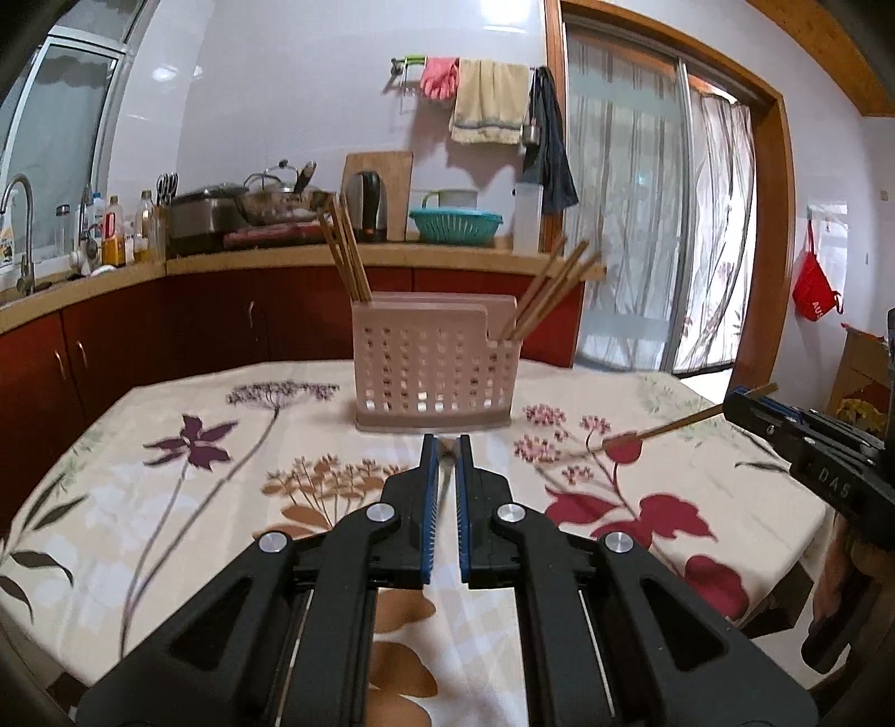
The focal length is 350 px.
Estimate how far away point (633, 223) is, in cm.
132.7
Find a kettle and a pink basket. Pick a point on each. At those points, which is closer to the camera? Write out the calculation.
Kettle: pixel (364, 190), depth ≈ 89.5 cm
Pink basket: pixel (430, 369), depth ≈ 36.0 cm
Compare the depths: 36.0 < 89.5
Answer: pink basket
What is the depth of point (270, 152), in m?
1.092
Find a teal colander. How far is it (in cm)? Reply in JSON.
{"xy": [446, 225], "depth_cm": 95.4}
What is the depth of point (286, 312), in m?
0.741
